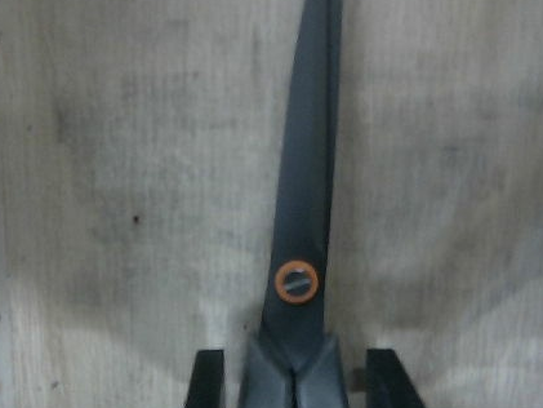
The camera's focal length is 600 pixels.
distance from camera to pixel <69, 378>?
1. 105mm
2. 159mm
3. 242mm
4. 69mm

2

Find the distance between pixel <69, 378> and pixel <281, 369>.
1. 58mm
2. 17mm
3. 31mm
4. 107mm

1

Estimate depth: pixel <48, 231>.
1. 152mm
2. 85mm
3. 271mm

1

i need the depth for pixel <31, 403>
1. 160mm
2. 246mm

1

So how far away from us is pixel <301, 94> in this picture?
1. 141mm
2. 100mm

1

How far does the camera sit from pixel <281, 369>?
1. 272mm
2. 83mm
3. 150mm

3

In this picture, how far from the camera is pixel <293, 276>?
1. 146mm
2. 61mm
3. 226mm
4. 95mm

1

